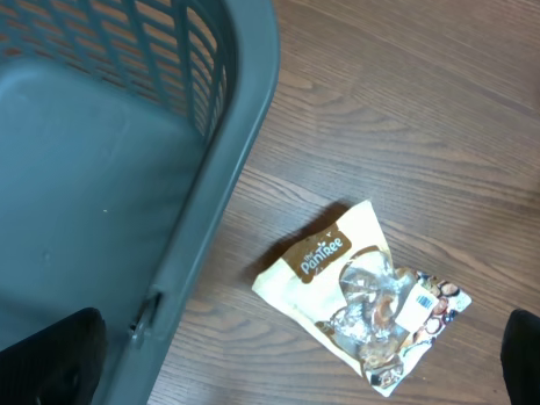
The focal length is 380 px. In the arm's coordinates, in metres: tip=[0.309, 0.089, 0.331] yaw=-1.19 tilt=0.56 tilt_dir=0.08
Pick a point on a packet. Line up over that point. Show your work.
Packet: pixel (373, 308)
Spot straight below the gripper: (243, 249)
Gap right in the image ≈ 0.142 m
Gap up in the image ≈ -0.062 m
Image right, in the arm's axes = (cos(yaw), sin(yaw)) = (cos(-1.19), sin(-1.19)) = (0.372, -0.928)
Image up, in the arm's axes = (-sin(yaw), cos(yaw)) = (0.928, 0.372)
Move = gap right × image right + gap up × image up = 0.142 × (0.372, -0.928) + (-0.062) × (0.928, 0.372) = (-0.005, -0.155) m
Goal = tip + move = (0.309, 0.089) + (-0.005, -0.155) = (0.304, -0.066) m
Length of the move = √((-0.005)² + (-0.155)²) = 0.155 m
Lined up before the move (within 0.02 m)? 0.155 ≥ 0.02, so no
